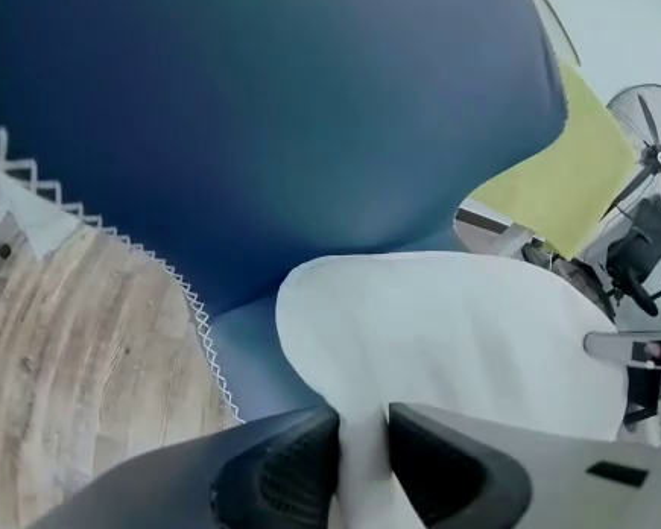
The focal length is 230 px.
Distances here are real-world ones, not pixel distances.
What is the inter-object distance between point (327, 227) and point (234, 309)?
102 mm

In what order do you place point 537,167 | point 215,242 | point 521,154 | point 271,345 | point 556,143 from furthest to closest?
point 537,167 → point 556,143 → point 521,154 → point 271,345 → point 215,242

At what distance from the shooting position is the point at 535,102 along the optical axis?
0.16 m

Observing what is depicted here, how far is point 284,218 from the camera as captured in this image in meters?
0.15

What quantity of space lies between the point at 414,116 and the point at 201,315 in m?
0.21

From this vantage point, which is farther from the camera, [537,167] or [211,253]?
[537,167]

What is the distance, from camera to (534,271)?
0.20 metres

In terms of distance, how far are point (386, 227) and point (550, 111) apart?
10.04 inches

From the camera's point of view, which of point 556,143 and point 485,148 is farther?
point 556,143

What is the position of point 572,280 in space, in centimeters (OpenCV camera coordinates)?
(197.5, 8.0, 128.6)

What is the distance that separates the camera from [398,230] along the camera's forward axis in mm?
248

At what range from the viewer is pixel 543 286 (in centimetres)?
19.5

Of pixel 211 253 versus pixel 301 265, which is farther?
pixel 301 265

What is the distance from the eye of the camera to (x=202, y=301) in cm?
16.3

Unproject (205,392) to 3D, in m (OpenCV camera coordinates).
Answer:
(-0.351, 0.340, 0.544)

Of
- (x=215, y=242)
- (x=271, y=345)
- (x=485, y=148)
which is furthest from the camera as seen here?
(x=485, y=148)

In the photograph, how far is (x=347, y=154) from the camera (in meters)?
0.14

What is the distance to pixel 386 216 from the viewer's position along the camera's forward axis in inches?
8.46

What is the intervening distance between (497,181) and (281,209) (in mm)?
482

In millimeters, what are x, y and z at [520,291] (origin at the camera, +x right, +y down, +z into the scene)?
(203, 25, 196)

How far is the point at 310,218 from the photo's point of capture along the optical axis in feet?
0.54

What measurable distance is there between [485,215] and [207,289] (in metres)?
1.74

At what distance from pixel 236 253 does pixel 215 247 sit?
0.02 m
